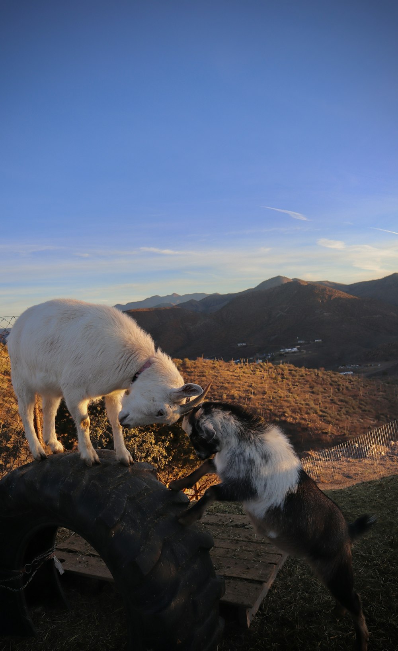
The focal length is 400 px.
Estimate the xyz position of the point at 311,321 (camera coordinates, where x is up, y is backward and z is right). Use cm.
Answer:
(61, -6756, 1920)

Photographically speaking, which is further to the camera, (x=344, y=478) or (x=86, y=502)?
(x=344, y=478)

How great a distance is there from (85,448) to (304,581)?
2.69 meters

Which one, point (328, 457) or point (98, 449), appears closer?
point (98, 449)

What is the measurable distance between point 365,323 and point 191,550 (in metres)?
67.2

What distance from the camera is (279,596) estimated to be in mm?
3797

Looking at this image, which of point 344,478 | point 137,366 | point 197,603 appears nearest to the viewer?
point 197,603

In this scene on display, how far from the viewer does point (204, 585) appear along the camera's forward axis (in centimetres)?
270

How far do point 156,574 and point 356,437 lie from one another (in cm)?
2471

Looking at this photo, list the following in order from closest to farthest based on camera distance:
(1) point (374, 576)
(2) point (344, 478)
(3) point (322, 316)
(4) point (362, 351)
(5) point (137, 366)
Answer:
1. (5) point (137, 366)
2. (1) point (374, 576)
3. (2) point (344, 478)
4. (4) point (362, 351)
5. (3) point (322, 316)

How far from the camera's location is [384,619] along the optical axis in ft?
11.2

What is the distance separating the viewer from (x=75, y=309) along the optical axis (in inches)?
141

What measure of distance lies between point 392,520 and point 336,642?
251cm

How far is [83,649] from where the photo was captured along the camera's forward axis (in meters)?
3.27

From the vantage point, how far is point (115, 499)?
2713 millimetres

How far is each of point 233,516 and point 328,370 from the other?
43027 millimetres

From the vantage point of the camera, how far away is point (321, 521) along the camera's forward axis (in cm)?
293

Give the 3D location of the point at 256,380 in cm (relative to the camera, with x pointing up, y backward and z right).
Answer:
(-443, -3222, 470)

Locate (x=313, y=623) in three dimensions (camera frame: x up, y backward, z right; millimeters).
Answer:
(-2578, -3441, 995)

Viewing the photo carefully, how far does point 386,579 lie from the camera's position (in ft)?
13.1

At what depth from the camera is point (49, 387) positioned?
11.8 ft

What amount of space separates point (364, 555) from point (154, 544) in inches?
120

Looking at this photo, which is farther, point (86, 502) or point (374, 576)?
point (374, 576)
